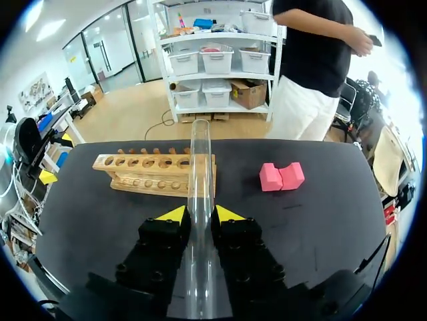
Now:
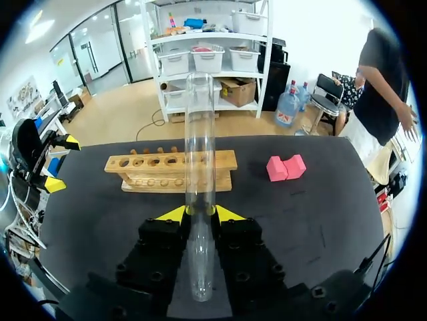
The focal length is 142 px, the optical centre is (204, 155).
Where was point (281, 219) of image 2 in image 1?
[269, 235]
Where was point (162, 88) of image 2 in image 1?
[171, 88]
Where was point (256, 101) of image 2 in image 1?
[267, 104]
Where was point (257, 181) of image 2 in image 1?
[247, 190]
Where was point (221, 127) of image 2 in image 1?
[231, 129]
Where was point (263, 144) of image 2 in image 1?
[259, 148]
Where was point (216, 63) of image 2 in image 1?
[225, 64]
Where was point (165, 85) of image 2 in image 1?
[174, 85]
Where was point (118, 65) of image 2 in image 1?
[131, 64]
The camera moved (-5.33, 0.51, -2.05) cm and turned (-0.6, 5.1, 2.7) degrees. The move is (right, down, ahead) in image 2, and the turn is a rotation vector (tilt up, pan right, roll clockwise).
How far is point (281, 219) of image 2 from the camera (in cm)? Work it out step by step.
Same point in image 1: (269, 235)
Lens distortion: too large to triangulate
Depth by eye ≈ 23.0 cm
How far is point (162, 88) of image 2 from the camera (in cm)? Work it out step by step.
Same point in image 1: (171, 88)
Lens distortion: too large to triangulate
Depth by eye ≈ 128.6 cm
